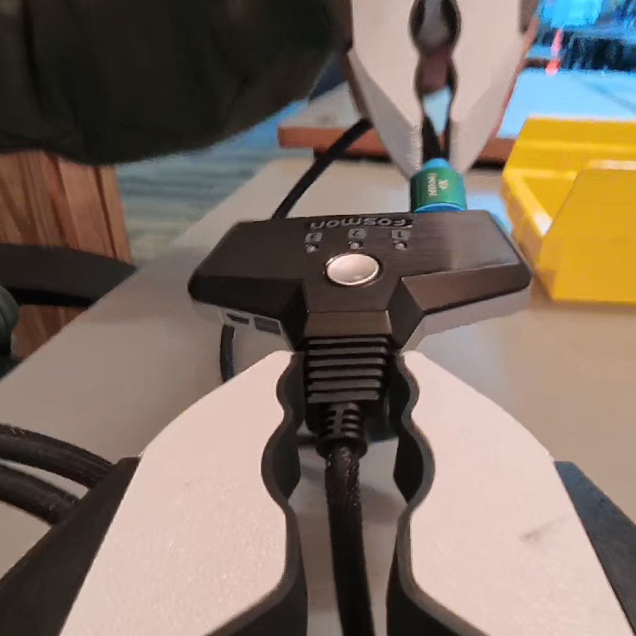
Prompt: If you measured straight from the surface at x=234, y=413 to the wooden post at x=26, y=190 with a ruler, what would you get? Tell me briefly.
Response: About 94.5 centimetres, straight-line.

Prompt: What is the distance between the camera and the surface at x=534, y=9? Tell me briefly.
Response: Approximately 21.8 centimetres.

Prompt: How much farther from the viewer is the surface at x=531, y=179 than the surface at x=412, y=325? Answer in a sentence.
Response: The surface at x=531, y=179 is farther by 40.0 centimetres.

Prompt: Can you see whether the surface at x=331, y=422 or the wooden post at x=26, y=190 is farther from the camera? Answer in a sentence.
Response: The farther one is the wooden post at x=26, y=190.

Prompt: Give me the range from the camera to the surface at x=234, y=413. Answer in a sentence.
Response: It's 10.4 centimetres away.

